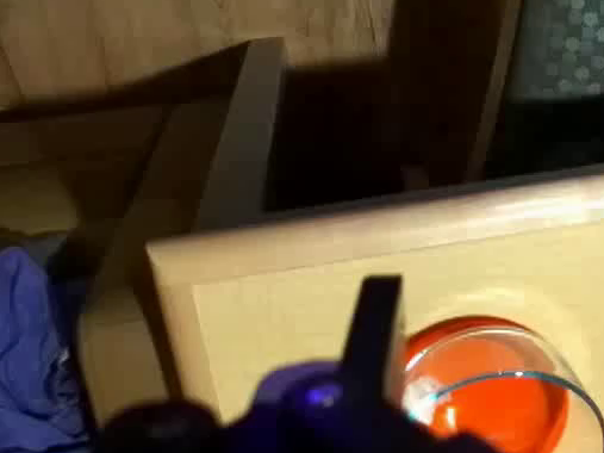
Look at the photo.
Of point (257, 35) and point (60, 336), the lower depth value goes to point (60, 336).
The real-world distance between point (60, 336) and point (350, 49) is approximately sixty-seven centimetres.
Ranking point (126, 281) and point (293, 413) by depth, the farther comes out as point (126, 281).
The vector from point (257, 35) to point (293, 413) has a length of one hundred twenty-eight centimetres.
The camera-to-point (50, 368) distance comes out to eighty-seven centimetres.
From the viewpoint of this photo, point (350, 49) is one hundred thirty-five centimetres away.
